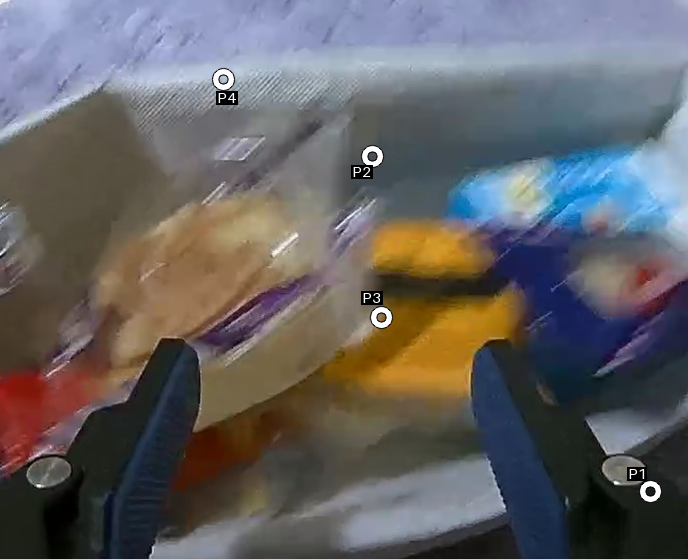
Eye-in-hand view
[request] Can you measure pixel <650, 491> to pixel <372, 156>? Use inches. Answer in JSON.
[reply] {"value_in": 7.2}
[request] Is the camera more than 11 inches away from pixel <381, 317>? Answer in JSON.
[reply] {"value": false}
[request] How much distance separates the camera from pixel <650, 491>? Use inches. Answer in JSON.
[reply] {"value_in": 2.9}
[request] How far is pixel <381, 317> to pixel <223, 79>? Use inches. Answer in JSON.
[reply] {"value_in": 4.0}
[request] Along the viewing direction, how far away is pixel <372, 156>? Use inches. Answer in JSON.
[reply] {"value_in": 9.3}
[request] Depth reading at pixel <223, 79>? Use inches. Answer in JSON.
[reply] {"value_in": 8.2}
